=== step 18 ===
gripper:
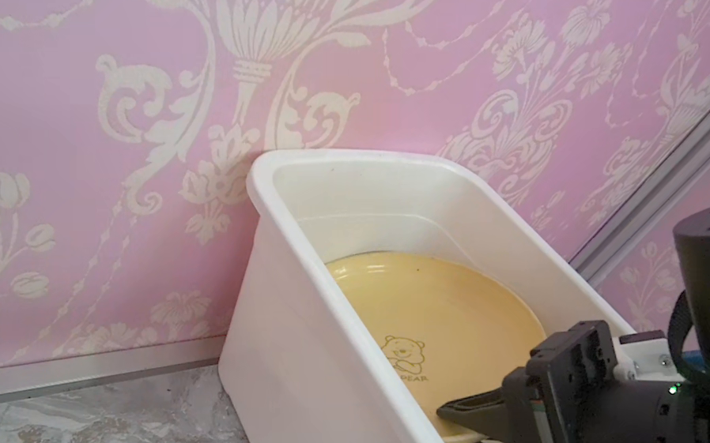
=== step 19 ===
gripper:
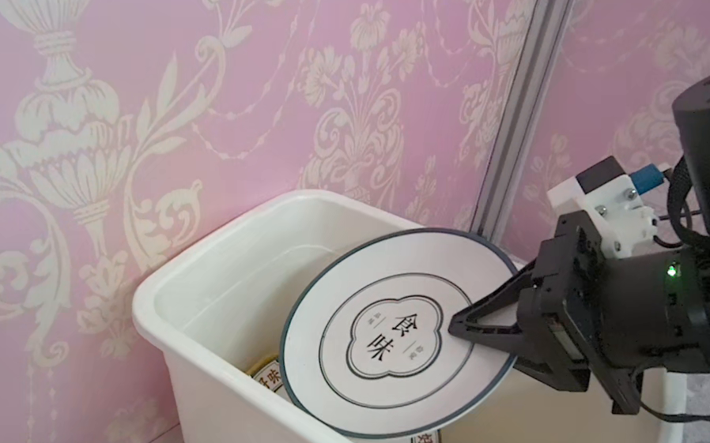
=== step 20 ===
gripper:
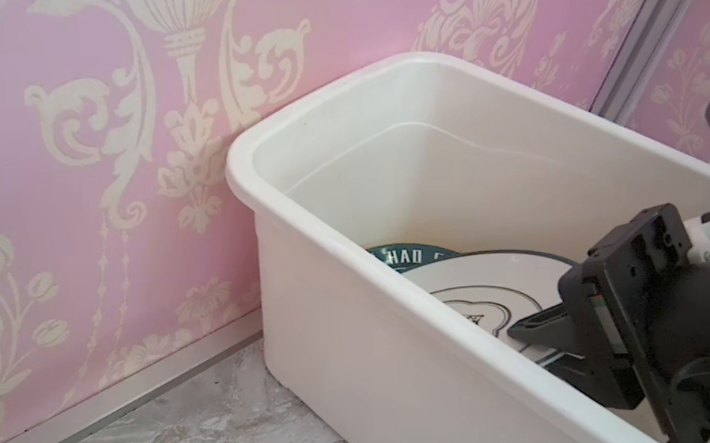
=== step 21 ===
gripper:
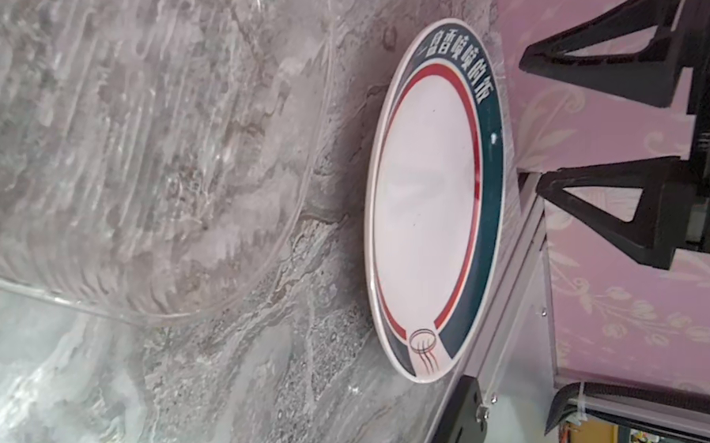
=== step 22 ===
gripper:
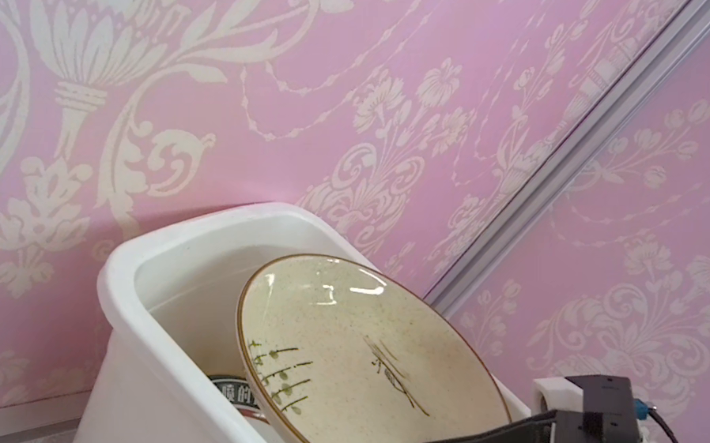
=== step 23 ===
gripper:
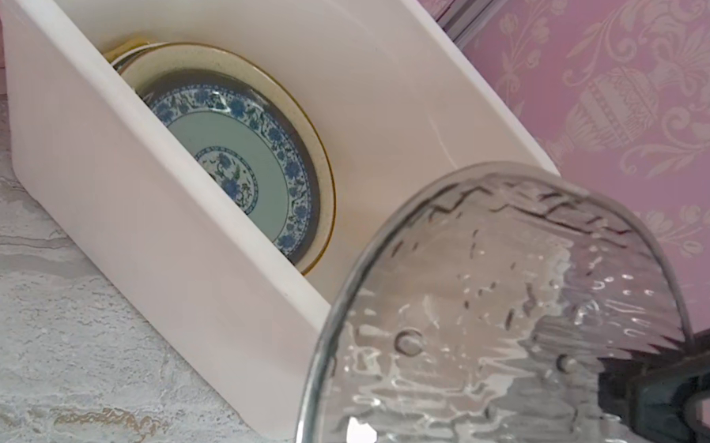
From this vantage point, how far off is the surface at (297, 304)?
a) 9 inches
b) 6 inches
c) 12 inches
a
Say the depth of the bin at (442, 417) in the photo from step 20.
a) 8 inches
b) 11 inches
b
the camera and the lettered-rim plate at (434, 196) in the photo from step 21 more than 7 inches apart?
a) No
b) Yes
b
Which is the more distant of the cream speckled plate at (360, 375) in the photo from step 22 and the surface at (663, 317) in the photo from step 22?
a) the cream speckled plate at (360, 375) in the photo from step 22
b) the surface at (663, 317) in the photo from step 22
b
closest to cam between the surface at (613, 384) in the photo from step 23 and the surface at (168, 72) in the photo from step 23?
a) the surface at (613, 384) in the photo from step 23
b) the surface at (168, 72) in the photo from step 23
a
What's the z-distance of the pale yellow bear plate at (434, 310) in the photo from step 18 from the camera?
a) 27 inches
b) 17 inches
b
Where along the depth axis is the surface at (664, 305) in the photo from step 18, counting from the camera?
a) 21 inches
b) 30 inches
b
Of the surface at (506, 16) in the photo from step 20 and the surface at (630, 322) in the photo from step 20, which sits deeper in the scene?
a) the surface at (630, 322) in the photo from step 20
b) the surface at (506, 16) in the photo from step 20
b
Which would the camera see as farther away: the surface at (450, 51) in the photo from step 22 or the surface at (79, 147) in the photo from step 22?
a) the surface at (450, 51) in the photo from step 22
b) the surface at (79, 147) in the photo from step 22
a
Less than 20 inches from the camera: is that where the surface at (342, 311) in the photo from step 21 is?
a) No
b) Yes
b
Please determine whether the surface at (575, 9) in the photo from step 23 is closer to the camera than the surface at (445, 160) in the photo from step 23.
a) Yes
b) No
b
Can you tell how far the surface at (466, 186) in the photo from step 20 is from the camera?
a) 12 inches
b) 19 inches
b
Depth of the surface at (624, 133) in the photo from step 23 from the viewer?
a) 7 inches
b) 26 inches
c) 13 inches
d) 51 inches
b
